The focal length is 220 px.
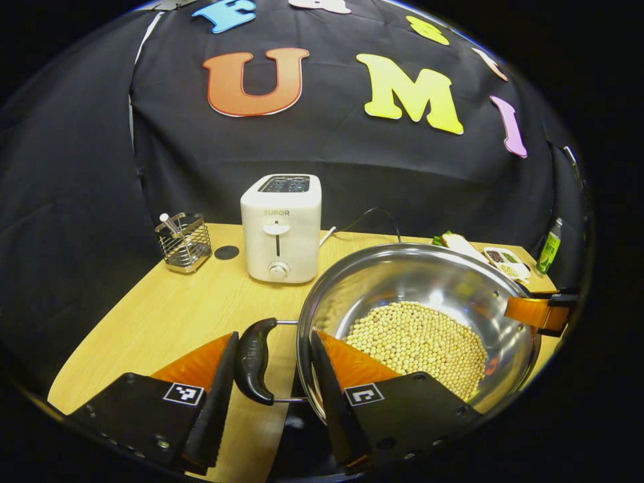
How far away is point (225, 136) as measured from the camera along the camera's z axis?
468mm

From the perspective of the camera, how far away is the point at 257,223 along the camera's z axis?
271 mm

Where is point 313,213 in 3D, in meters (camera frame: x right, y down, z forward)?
(-0.010, -0.042, 0.282)

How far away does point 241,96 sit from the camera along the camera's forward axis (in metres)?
0.420

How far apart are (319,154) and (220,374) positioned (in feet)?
1.882

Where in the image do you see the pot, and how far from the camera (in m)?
(424, 282), 0.261 m

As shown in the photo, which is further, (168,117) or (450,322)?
(168,117)

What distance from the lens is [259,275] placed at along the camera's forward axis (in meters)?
0.317

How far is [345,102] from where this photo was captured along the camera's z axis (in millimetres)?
472

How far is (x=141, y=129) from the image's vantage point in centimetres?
38.3

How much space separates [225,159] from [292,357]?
21.49 inches

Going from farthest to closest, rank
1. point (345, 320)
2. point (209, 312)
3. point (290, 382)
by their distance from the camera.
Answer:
point (209, 312) → point (345, 320) → point (290, 382)

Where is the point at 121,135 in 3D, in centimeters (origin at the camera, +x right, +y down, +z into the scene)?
(-55.1, -36.6, 33.1)

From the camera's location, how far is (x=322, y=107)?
1.556 ft

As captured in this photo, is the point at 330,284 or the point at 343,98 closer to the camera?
the point at 330,284

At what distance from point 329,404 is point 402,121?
27.06 inches

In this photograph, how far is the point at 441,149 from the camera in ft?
1.777

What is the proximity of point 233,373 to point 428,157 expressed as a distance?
706 millimetres
